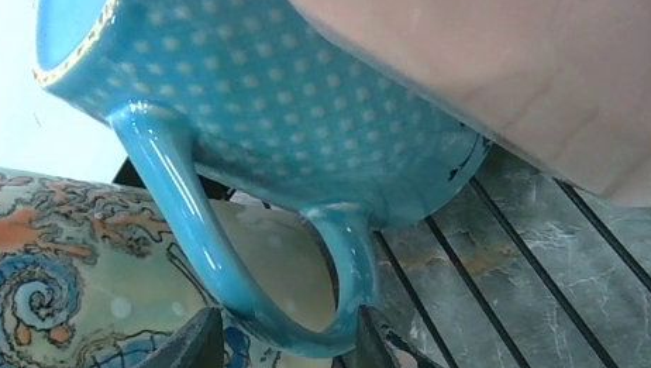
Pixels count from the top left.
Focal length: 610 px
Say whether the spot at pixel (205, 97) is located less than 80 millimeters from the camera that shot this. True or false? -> false
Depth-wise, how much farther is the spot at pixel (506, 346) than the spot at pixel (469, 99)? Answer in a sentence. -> Relative to the camera, the spot at pixel (506, 346) is deeper than the spot at pixel (469, 99) by 87 millimeters.
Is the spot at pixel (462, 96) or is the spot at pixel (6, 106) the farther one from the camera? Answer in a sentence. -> Of the two, the spot at pixel (462, 96) and the spot at pixel (6, 106), the farther is the spot at pixel (6, 106).
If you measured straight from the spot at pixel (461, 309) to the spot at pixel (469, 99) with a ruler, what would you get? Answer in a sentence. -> The distance from the spot at pixel (461, 309) to the spot at pixel (469, 99) is 116 millimeters.
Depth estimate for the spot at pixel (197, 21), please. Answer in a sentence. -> The camera's distance to the spot at pixel (197, 21) comes out to 110 millimeters.
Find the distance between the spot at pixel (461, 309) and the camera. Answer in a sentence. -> The distance between the lens and the spot at pixel (461, 309) is 195 millimeters.
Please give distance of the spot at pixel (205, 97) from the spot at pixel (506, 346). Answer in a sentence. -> Going straight from the spot at pixel (205, 97) to the spot at pixel (506, 346) covers 119 millimeters.
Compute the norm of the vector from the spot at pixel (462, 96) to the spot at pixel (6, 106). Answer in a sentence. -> A straight line from the spot at pixel (462, 96) to the spot at pixel (6, 106) would be 360 millimeters long.
